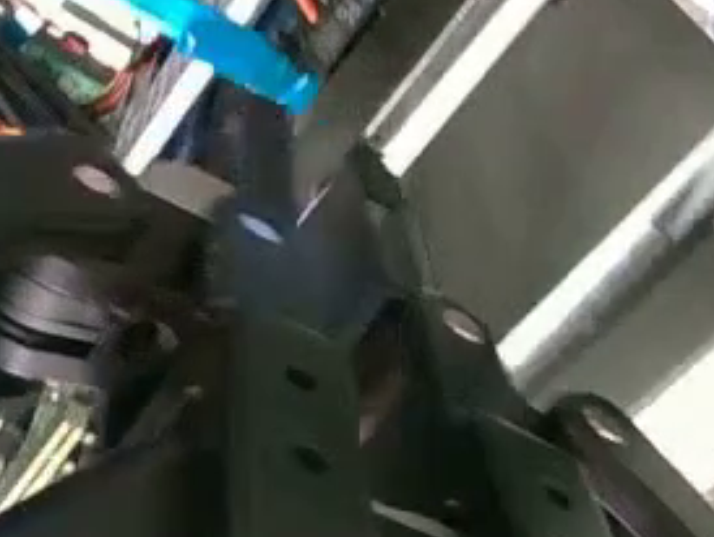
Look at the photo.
Tell me how far into the scene point 449,439 sits, measured from the camera. Tell me briefly.
Answer:
Approximately 0.10 m.
is point 194,527 more distant from the lens than point 478,337
Yes or no?
Answer:
No.
Which one is less deep in the scene, point 561,194 or point 37,298? Tell me briefly.
Answer:
Point 37,298 is closer.
Judging by depth only, is point 613,95 nearer to the viewer than point 214,345? Yes or no?
Answer:
No.
